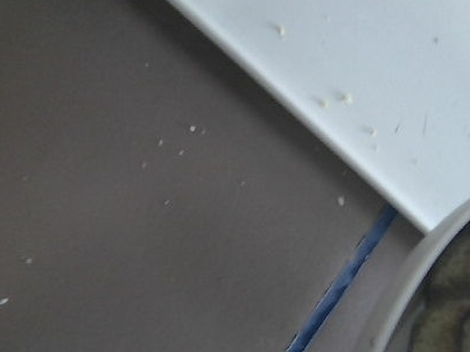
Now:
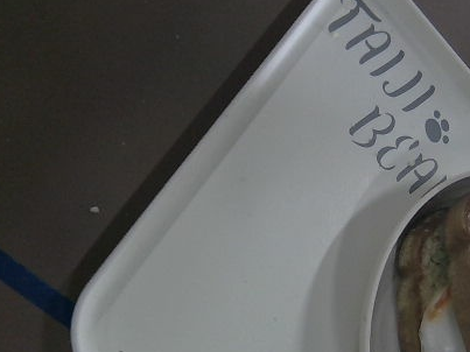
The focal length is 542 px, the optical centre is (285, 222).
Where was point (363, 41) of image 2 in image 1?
out of view
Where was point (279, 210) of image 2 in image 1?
out of view
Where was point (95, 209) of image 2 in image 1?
out of view
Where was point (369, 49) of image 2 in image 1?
out of view
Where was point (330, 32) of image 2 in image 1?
out of view
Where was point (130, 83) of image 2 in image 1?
out of view
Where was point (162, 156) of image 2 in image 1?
out of view
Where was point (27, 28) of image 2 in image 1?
out of view
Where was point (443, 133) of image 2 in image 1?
out of view
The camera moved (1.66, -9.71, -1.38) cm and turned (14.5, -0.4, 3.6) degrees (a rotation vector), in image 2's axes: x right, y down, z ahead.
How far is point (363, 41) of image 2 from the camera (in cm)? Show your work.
In image 1: out of view, so can't triangulate
Estimated depth ≈ 31.3 cm
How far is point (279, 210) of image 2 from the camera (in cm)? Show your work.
In image 1: out of view, so can't triangulate
Estimated depth ≈ 28.2 cm
